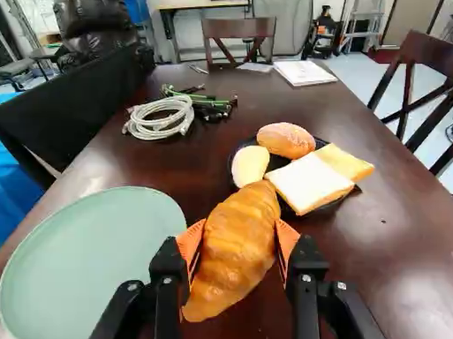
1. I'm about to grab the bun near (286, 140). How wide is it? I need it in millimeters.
The bun near (286, 140): about 71 mm.
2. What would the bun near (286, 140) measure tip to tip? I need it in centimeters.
Somewhere around 12.7 cm.
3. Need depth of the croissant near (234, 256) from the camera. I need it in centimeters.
About 15.1 cm.
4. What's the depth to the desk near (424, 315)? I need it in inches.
Somewhere near 9.9 in.
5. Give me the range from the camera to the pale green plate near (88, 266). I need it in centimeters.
30.2 cm from the camera.
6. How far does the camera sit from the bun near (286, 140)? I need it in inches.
About 16.7 in from the camera.
